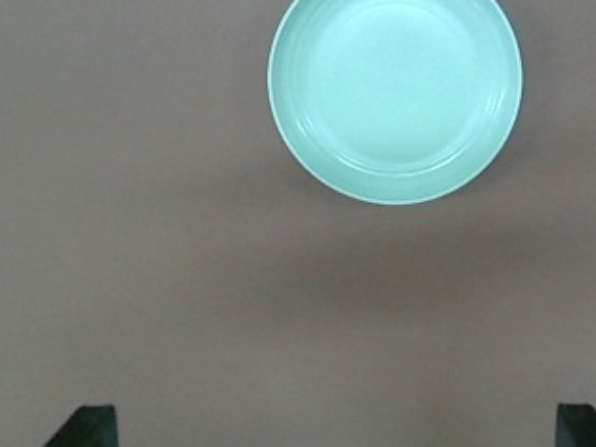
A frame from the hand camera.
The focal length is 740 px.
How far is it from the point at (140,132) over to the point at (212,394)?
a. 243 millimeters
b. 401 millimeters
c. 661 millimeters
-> a
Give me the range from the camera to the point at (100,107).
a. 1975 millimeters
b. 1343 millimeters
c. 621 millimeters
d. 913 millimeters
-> c
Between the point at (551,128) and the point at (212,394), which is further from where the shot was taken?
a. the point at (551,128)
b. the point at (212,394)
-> b
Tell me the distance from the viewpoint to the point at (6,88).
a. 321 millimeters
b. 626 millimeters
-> b
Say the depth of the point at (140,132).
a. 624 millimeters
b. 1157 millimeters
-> a
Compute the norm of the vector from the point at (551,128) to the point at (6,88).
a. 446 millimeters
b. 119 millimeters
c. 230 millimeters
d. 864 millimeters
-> a
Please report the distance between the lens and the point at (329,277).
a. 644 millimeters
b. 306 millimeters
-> a
